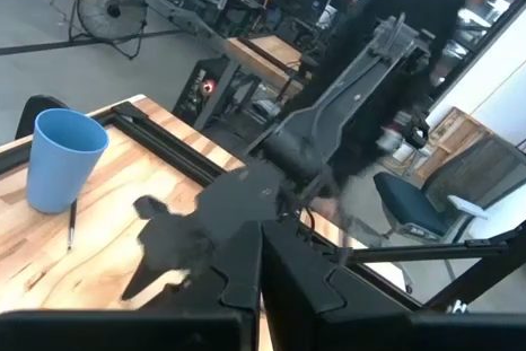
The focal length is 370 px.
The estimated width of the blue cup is 7.2 cm.
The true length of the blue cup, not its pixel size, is 13.1 cm.
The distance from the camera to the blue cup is 40.8 cm.
